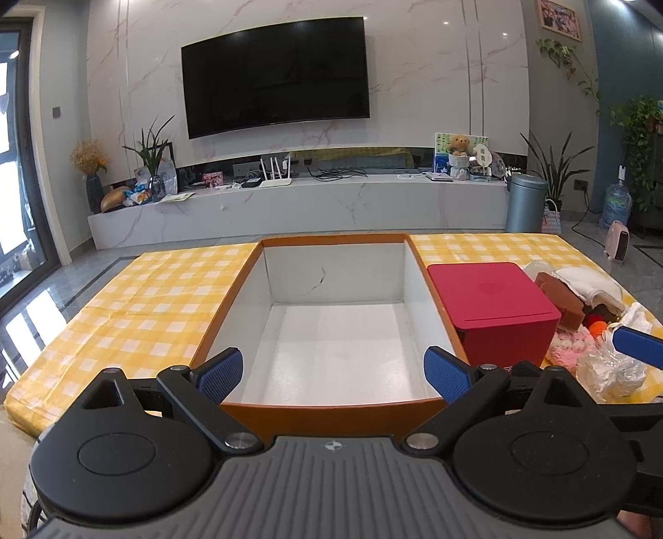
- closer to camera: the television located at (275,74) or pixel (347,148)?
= television located at (275,74)
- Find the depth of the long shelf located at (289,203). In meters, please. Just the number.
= 1.793
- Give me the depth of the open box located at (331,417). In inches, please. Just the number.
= 6.8
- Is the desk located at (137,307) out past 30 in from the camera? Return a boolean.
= false
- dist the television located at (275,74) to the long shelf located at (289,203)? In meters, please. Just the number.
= 0.812
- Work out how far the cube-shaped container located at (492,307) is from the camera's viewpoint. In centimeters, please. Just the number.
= 25.3
